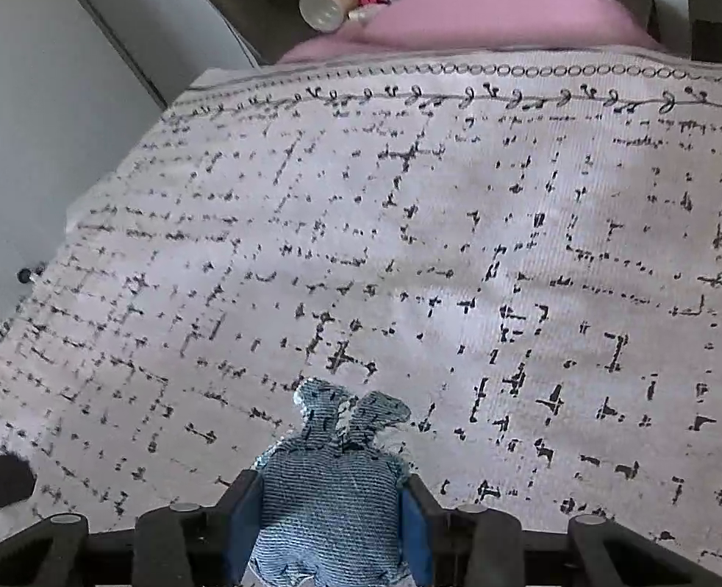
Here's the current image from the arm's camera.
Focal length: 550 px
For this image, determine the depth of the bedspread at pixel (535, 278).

Around 26.0 cm.

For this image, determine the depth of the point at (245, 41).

Around 60.7 cm.

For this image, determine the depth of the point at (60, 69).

Around 122.7 cm.

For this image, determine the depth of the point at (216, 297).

Around 35.5 cm.

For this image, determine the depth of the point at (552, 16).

Around 40.1 cm.

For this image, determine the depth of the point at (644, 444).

Around 19.0 cm.

